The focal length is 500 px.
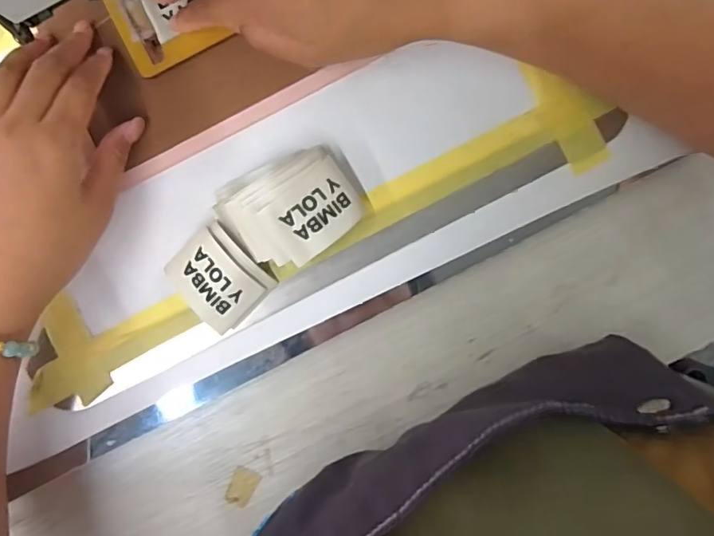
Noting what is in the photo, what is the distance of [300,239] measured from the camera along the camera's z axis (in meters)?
0.29

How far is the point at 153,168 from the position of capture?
0.29 m

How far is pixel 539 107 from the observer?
31.0 centimetres

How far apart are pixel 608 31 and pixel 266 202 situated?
185 mm

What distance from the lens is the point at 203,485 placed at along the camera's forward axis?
1.134ft

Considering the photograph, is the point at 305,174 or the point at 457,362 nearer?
the point at 305,174

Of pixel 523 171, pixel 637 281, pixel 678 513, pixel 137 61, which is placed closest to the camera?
pixel 678 513

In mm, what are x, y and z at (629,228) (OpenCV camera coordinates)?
(168, -28, 342)

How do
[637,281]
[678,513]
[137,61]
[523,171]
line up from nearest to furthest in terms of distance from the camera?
1. [678,513]
2. [137,61]
3. [523,171]
4. [637,281]

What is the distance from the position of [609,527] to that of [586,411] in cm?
4.1

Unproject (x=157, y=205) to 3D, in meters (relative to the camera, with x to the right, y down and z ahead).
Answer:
(-0.126, -0.040, 0.300)

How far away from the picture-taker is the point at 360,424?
345 millimetres

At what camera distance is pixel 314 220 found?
28.5cm

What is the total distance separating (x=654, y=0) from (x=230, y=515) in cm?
37.3

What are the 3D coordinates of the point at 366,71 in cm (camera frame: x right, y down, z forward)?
(0.5, -12.2, 30.0)

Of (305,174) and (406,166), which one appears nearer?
(305,174)

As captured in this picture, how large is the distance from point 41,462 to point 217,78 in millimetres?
264

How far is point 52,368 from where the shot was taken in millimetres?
306

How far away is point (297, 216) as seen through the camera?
0.28 meters

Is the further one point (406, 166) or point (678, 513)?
point (406, 166)

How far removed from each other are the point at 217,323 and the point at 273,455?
0.10 m

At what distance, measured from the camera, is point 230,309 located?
0.30 meters

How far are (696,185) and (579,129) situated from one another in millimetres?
90
